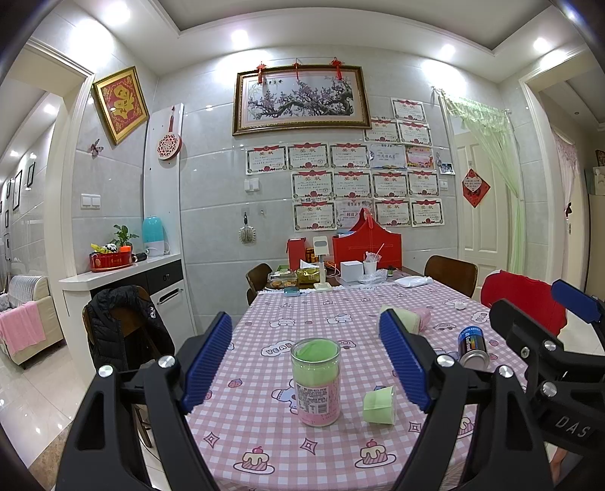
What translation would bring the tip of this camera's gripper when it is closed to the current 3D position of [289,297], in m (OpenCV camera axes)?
(-0.062, 0.153, 0.832)

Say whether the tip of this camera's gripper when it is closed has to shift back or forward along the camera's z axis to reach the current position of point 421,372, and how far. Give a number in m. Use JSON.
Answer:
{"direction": "back", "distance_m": 0.061}

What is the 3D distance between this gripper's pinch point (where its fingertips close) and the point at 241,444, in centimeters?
28.5

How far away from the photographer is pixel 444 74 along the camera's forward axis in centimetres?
136.2

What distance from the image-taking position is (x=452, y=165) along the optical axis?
1.469 m

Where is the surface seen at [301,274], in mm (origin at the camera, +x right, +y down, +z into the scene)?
(-10, 108, 1143)

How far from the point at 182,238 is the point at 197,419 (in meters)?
1.490

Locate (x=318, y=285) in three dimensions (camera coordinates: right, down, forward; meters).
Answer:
(0.067, 0.151, 1.052)

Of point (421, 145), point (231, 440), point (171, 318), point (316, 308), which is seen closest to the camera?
point (231, 440)

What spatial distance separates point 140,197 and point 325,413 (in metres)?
1.851

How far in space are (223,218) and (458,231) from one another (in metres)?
1.754

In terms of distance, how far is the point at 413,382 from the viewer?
0.236ft

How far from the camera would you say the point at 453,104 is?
4.499 feet

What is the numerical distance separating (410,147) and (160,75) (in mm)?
2278

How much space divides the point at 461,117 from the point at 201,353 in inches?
87.44

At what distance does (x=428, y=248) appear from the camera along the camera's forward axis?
154.7cm

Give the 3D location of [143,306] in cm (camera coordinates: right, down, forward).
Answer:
(-74.9, 25.4, 88.0)

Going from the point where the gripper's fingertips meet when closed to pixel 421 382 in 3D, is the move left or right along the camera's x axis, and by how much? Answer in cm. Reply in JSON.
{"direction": "right", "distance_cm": 4.3}

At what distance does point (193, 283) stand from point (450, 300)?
1597 millimetres

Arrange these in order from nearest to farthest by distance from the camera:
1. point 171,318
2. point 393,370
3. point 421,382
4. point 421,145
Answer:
1. point 421,382
2. point 393,370
3. point 171,318
4. point 421,145

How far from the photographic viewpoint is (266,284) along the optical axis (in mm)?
1176

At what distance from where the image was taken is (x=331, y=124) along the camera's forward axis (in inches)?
56.44

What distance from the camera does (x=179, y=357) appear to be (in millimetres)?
76

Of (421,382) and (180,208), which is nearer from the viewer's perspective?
(421,382)

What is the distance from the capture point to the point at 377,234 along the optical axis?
4.333 ft

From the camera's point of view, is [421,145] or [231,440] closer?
[231,440]
